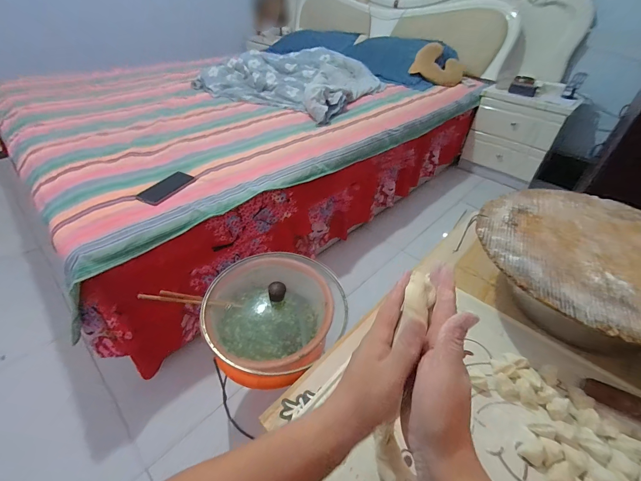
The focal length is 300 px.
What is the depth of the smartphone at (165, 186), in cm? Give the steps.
Edge pixels: (142, 202), (190, 175)
Physical size across the line of sight ≈ 16.2 cm
Size in the image = √((190 - 142)² + (202 - 175)²) = 55 px
Distance = focal length × physical size / size in the image = 300 × 16.2 / 55 = 88.4 cm
